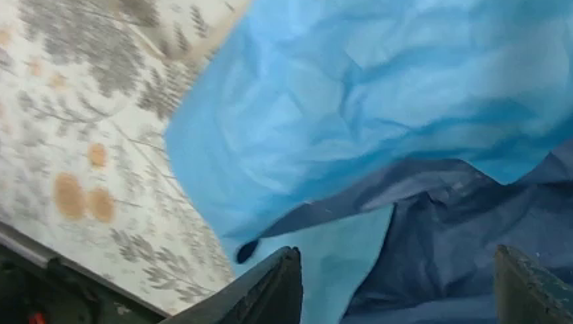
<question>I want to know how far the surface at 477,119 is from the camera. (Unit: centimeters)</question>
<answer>The surface at 477,119 has a depth from the camera of 25.5 centimeters.</answer>
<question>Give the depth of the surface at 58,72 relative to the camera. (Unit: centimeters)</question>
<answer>From where the picture was taken, the surface at 58,72 is about 48.1 centimeters away.</answer>
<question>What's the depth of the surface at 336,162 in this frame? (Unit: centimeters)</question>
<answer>In camera coordinates, the surface at 336,162 has a depth of 30.3 centimeters.</answer>
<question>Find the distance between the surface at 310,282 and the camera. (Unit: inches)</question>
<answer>The surface at 310,282 is at a depth of 13.1 inches.</answer>
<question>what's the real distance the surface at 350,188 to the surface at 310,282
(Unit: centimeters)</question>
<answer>From the surface at 350,188 to the surface at 310,282 it is 7.9 centimeters.</answer>
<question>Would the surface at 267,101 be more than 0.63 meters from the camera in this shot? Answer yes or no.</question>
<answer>no</answer>
